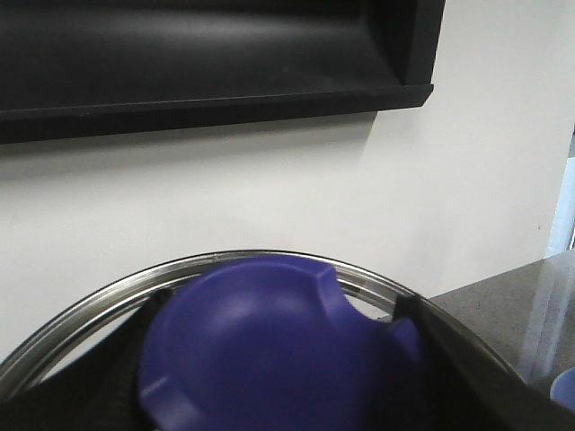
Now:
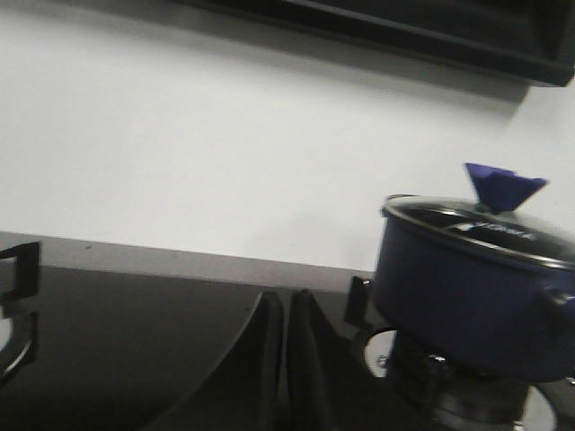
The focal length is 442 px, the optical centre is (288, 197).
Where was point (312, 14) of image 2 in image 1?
[26, 126]
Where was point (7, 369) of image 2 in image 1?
out of view
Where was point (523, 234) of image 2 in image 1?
out of view
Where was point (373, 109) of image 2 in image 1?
[190, 188]
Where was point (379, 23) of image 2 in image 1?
[149, 108]
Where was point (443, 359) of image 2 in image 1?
out of view
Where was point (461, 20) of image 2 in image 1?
[273, 57]
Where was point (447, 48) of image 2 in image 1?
[263, 109]
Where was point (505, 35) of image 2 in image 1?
[336, 61]
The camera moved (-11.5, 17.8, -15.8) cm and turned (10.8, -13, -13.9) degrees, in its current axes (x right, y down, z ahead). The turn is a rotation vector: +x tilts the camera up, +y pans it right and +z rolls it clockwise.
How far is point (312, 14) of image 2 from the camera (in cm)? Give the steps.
Match in image 1: (26, 126)
Lens distortion: small
Without the rotation = (26, 126) rotated by (-10.8, 13, 13.9) degrees = (162, 170)
Parallax in y = 170 − 14 = 156 px
Pixels from centre = 170 − 197 = -27 px
Depth = (focal length × move down − pixels from centre × move ahead) / parallax = (442 × 17.8 − (-27) × (-15.8)) / 156 = (7867.6 − 426.6) / 156 = 7441 / 156 = 47.7 cm
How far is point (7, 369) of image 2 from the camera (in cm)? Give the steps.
Match in image 1: out of view, so can't triangulate
Depth by eye ≈ 30.9 cm
